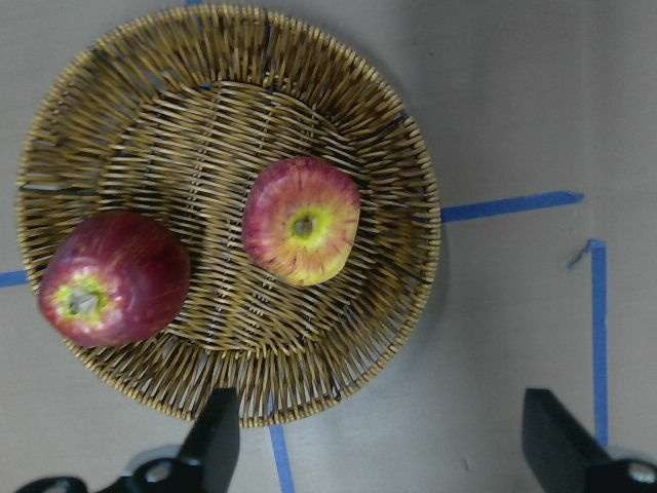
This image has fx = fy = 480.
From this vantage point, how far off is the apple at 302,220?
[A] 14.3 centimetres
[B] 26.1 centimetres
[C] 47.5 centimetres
B

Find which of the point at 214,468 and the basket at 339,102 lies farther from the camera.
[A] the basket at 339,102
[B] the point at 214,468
A

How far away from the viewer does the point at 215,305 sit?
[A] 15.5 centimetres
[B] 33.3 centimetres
B

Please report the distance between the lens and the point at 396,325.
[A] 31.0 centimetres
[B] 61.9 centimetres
A

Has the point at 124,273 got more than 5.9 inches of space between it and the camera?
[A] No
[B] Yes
B

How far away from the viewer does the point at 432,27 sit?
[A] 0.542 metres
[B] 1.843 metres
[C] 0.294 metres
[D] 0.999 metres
C

